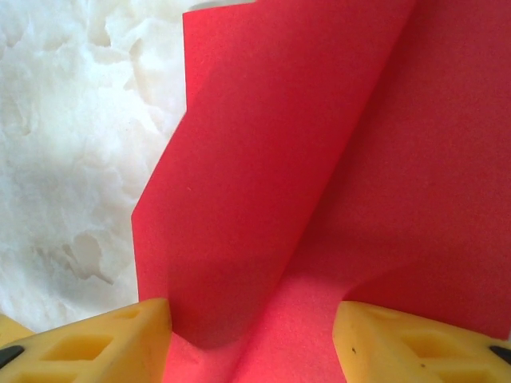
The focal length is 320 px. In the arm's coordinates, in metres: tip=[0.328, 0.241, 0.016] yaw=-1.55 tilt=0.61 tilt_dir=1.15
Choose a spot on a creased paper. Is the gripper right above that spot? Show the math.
Creased paper: pixel (263, 175)
Going straight down, the gripper lands at: (262, 309)
Gap right in the image ≈ 0.002 m
Gap up in the image ≈ 0.041 m
Image right, in the arm's axes = (cos(yaw), sin(yaw)) = (cos(-1.55), sin(-1.55)) = (0.021, -1.000)
Image up, in the arm's axes = (-sin(yaw), cos(yaw)) = (1.000, 0.021)
Move = gap right * image right + gap up * image up = 0.002 * (0.021, -1.000) + 0.041 * (1.000, 0.021) = (0.041, -0.001) m
Target = tip + move = (0.328, 0.241) + (0.041, -0.001) = (0.369, 0.240) m
Length of the move = sqrt(0.041^2 + (-0.001)^2) = 0.041 m
Lined up (within 0.02 m)? 0.041 >= 0.02, so no
